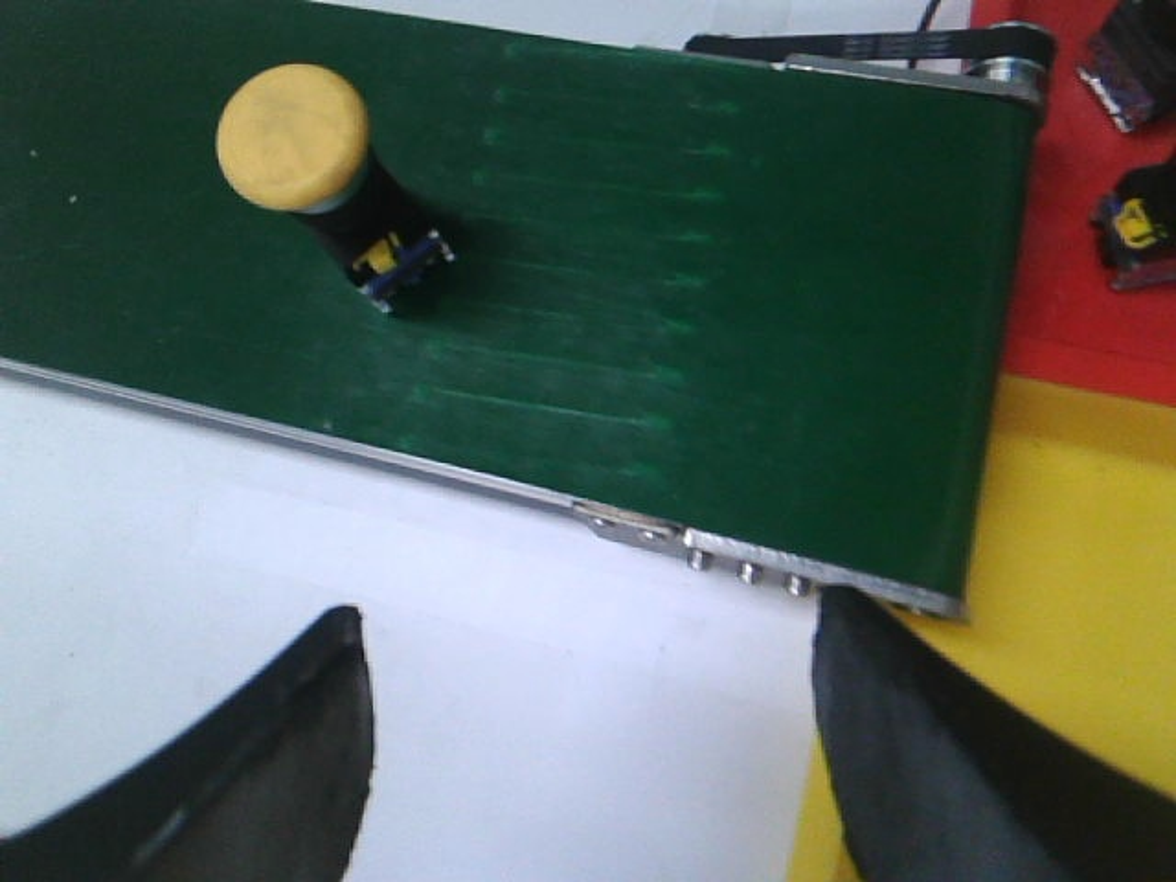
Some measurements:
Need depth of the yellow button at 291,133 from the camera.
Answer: approximately 21.8 centimeters
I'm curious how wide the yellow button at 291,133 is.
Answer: approximately 3.6 centimeters
